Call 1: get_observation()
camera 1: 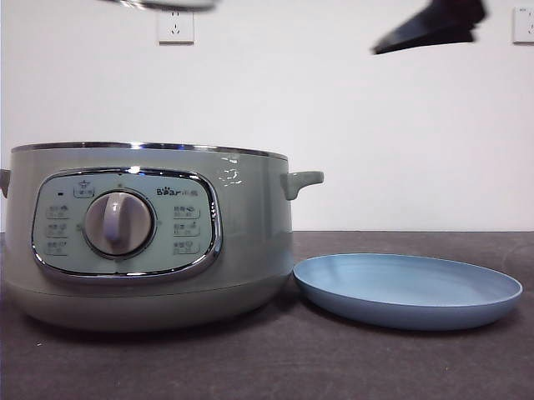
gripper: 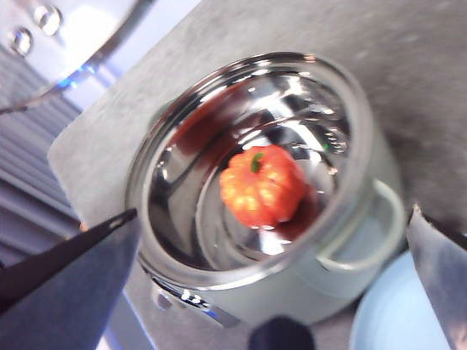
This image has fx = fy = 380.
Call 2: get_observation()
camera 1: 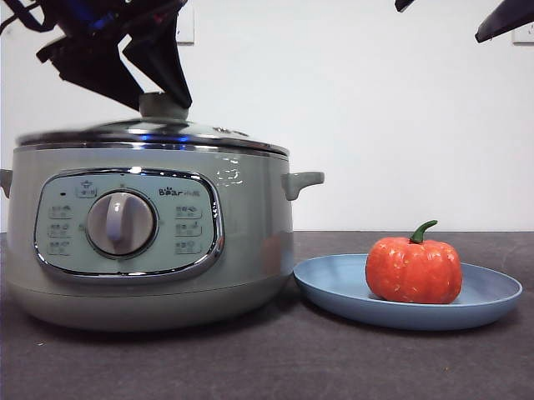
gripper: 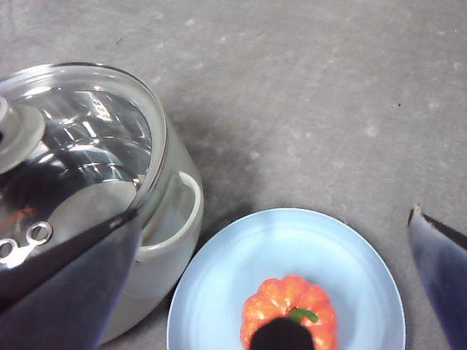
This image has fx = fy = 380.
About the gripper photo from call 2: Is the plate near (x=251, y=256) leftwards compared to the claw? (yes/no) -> yes
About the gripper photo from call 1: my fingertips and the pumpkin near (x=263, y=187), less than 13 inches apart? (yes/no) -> yes
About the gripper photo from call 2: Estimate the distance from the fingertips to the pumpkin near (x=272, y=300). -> 7.6 inches
